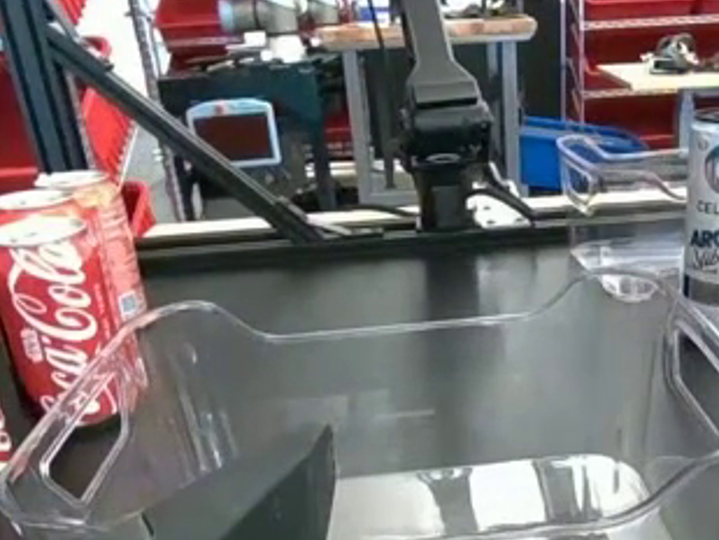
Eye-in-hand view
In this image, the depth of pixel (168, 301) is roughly 70.5 cm.
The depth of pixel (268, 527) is 8.2 cm.
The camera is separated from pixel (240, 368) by 40.3 cm.
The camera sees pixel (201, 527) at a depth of 7.2 cm.
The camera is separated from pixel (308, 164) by 300.9 cm.
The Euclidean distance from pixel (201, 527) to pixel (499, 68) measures 353.1 cm.
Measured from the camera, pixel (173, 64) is 322.2 cm away.
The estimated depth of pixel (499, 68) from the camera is 341.4 cm.
